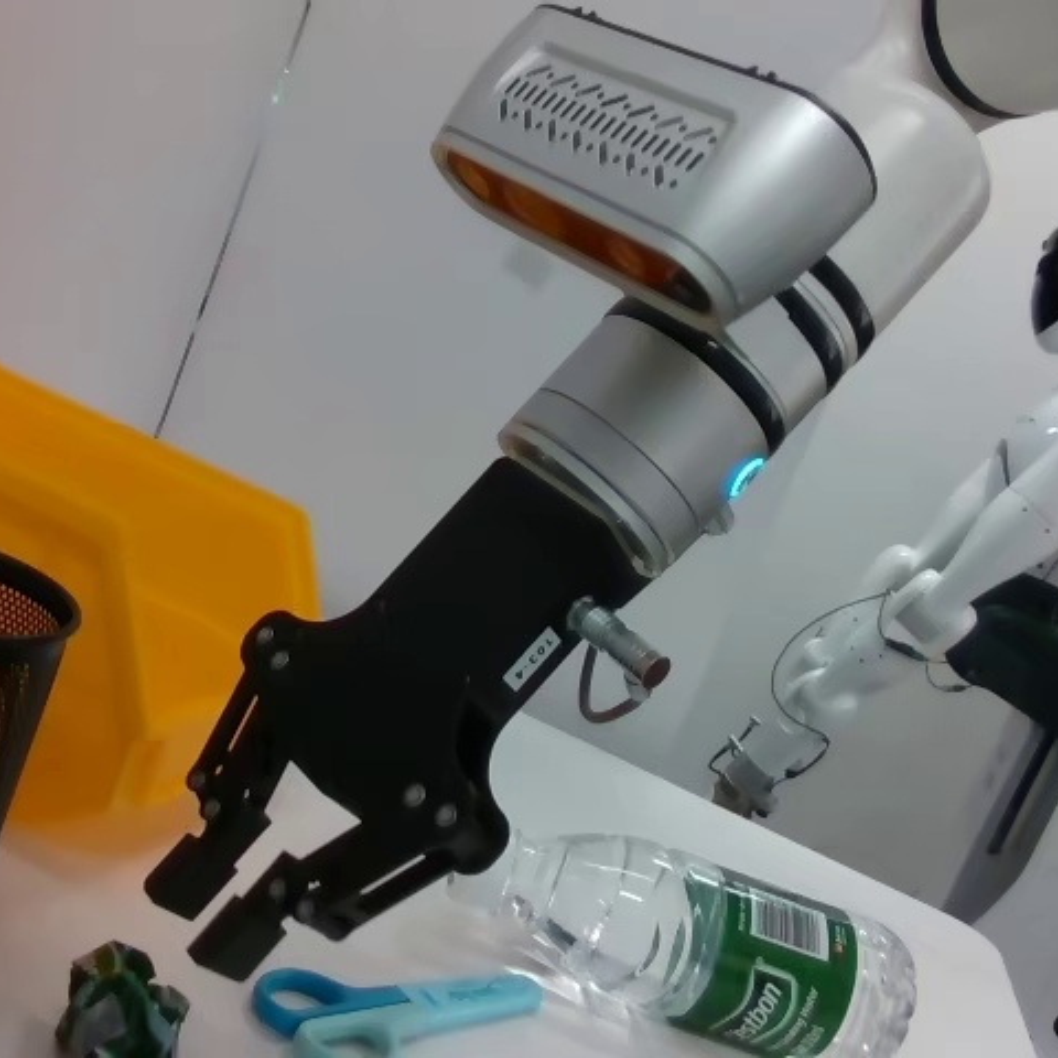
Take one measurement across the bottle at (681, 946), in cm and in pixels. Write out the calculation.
True size ≈ 6.0 cm
Endpoints: (656, 1017), (711, 864)
Size in the image = √((711 − 656)² + (1017 − 864)²) = 163 px
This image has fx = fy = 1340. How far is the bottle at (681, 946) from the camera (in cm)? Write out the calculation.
Depth = focal length × true size / size in the image = 1340 × 6.0 / 163 = 49.3 cm
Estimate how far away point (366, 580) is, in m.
0.92
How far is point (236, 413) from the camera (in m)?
0.92
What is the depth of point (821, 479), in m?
2.39
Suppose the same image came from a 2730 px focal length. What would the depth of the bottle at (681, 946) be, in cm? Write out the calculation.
Depth = focal length × true size / size in the image = 2730 × 6.0 / 163 = 100.5 cm
